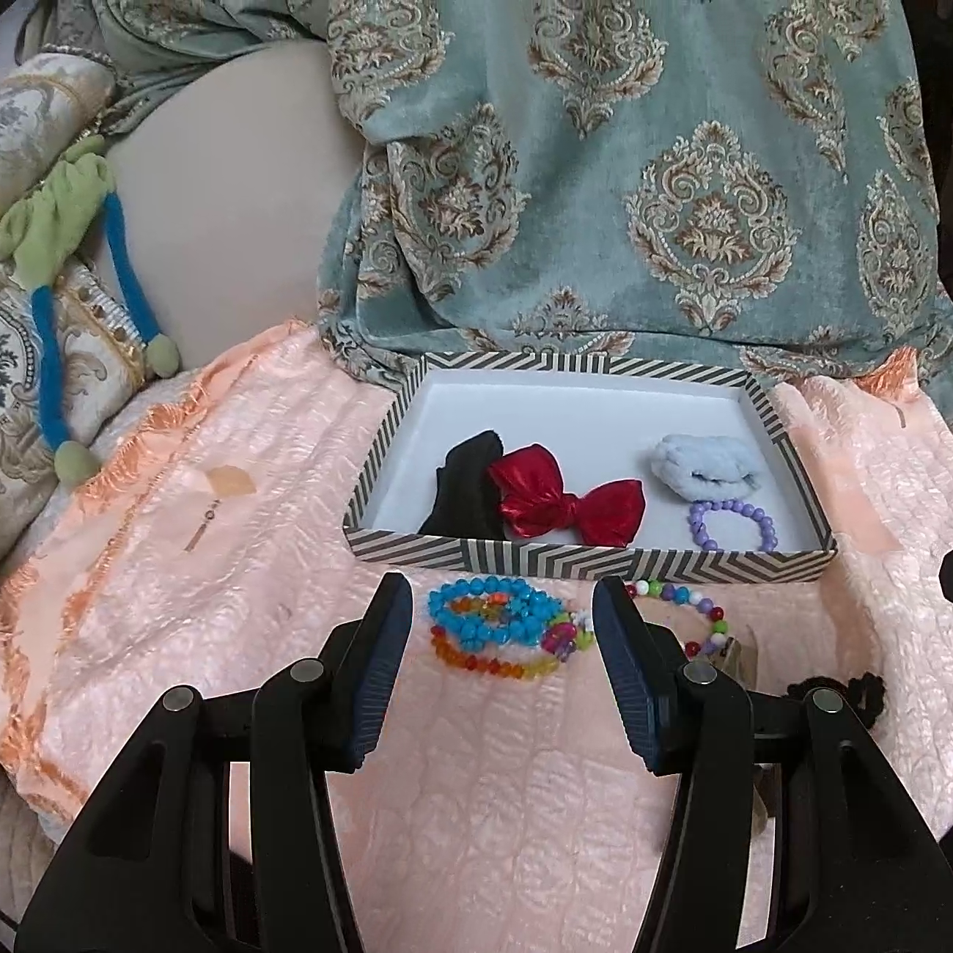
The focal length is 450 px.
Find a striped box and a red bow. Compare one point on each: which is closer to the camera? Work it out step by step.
Striped box: pixel (552, 561), depth ≈ 26.5 cm
Red bow: pixel (528, 478), depth ≈ 30.9 cm
Comparison: 26.5 < 30.9
Closer: striped box
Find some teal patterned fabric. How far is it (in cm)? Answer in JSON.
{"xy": [711, 183], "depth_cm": 39.8}
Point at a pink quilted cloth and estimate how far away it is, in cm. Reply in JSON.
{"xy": [503, 819], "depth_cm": 17.1}
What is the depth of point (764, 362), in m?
0.443
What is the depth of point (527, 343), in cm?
47.7
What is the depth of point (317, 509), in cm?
31.3
